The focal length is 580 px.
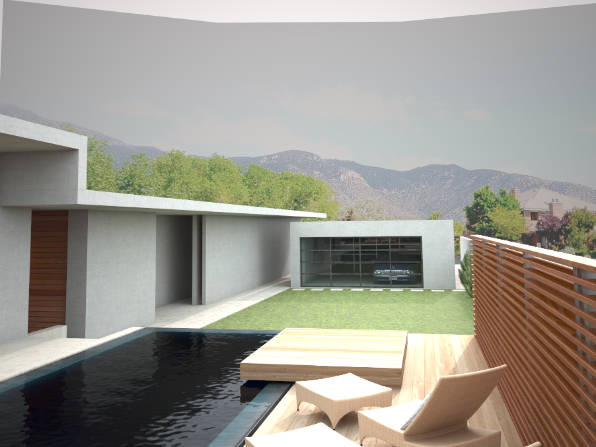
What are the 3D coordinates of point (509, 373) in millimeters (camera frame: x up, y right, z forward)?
(-1493, 2121, 5989)

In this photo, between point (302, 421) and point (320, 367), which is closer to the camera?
point (302, 421)

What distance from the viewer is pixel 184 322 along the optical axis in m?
16.0

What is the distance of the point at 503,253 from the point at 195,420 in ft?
11.8

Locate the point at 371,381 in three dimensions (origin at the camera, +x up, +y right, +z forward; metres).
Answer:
(-1.88, 0.88, 7.19)

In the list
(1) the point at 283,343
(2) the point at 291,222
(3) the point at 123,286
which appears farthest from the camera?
(2) the point at 291,222

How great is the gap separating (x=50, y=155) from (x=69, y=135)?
0.66 meters

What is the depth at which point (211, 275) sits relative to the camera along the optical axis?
20167mm

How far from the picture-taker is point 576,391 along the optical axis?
348 centimetres

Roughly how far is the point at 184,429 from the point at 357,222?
1910 cm

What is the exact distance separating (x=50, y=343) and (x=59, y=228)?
146 inches

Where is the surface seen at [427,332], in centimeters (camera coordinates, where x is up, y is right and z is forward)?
(-257, 308, 1411)

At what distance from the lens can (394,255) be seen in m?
24.4

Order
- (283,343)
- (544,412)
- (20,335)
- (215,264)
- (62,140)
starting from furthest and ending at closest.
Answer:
(215,264)
(20,335)
(62,140)
(283,343)
(544,412)

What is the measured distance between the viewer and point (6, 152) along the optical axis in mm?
10059

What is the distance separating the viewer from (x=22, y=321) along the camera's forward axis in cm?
1079

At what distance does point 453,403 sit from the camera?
4692 mm

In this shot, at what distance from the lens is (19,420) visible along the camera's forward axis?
20.4 ft

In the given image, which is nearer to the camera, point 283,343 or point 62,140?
point 283,343

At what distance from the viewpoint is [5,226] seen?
1027cm

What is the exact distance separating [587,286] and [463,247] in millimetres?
32013

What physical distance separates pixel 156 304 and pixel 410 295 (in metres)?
9.08

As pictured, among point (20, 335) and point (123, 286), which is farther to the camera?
point (123, 286)
